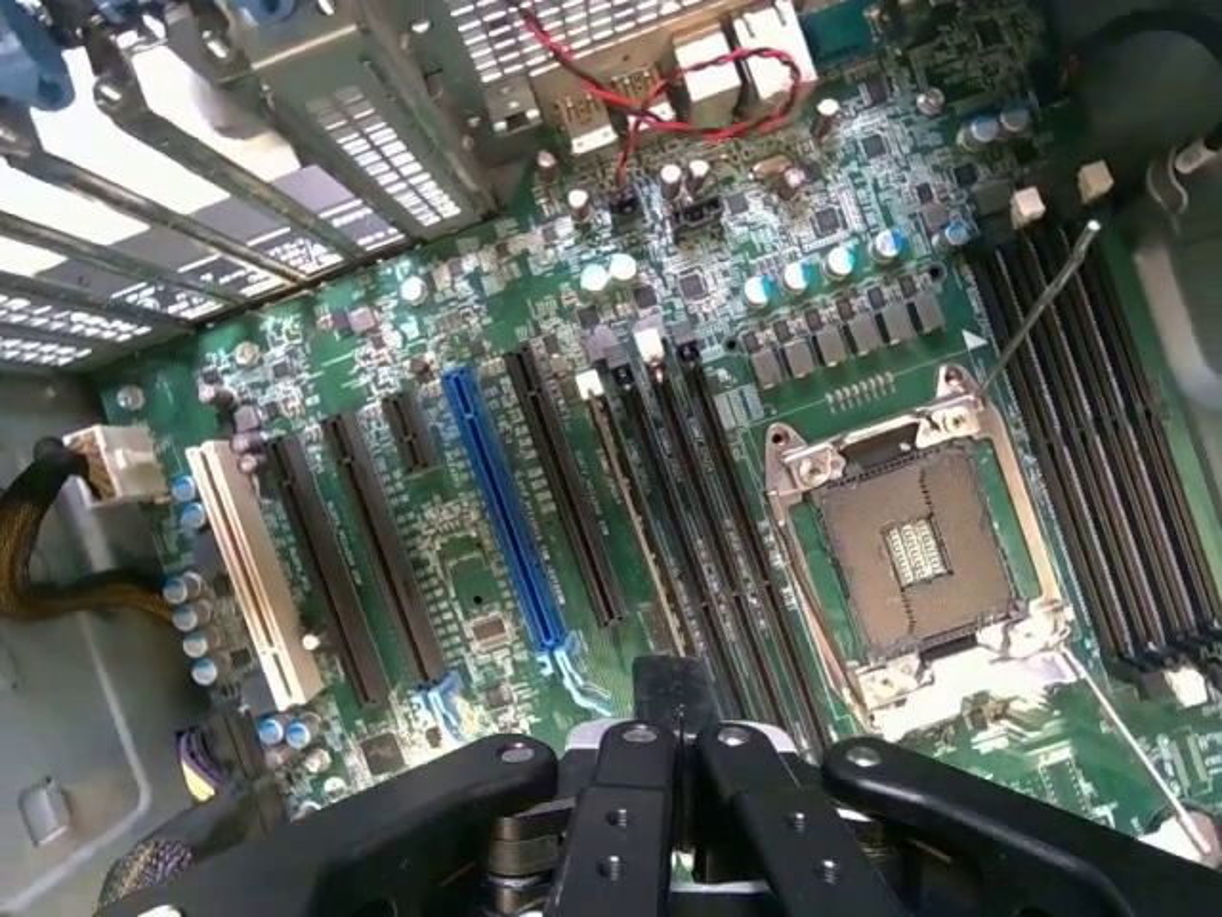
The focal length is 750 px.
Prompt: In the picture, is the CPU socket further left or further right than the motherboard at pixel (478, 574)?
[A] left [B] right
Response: [B]

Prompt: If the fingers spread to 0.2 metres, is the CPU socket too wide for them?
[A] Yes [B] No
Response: [B]

